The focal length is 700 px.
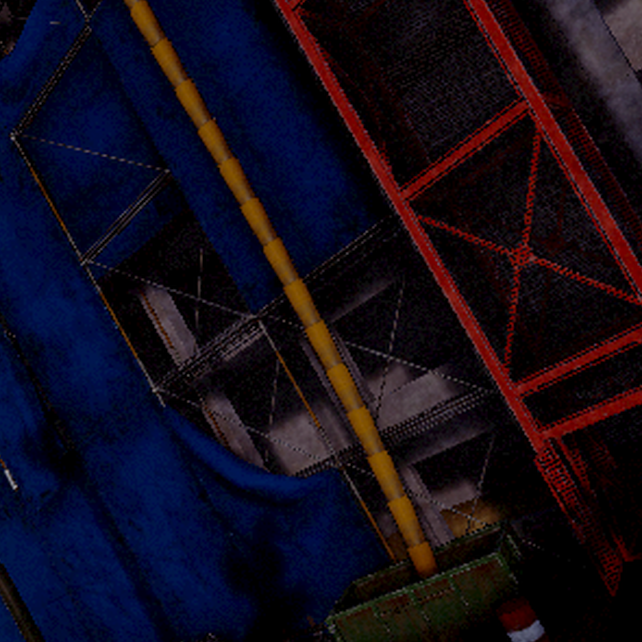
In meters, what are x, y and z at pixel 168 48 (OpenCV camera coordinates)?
(-3.40, -5.71, 15.86)

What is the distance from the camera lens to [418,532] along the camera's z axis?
13824 mm

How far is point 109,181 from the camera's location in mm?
18465

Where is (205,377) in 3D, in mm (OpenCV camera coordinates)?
(-3397, 1700, 19878)

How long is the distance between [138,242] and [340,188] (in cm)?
625

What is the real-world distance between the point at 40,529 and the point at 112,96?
45.4ft

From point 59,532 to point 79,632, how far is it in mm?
3835

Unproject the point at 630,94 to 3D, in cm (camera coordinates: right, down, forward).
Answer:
(532, -382, 1412)

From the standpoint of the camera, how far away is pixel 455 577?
12.3 m

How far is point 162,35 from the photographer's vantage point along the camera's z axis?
1596 centimetres

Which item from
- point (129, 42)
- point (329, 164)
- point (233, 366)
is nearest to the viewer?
point (329, 164)

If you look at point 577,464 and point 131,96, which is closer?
point 577,464

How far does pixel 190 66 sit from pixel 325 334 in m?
6.67

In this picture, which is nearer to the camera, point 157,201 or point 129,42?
point 129,42

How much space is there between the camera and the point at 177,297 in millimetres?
24970

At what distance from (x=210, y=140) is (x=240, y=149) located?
0.71 metres

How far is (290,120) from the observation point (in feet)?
50.1

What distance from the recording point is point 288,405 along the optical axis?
77.1ft

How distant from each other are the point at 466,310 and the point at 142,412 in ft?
31.8

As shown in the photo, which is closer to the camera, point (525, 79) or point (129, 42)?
point (525, 79)

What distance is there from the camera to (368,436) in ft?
47.1

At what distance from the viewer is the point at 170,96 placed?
16.6m

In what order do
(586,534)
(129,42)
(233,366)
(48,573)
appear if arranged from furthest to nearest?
1. (48,573)
2. (233,366)
3. (129,42)
4. (586,534)
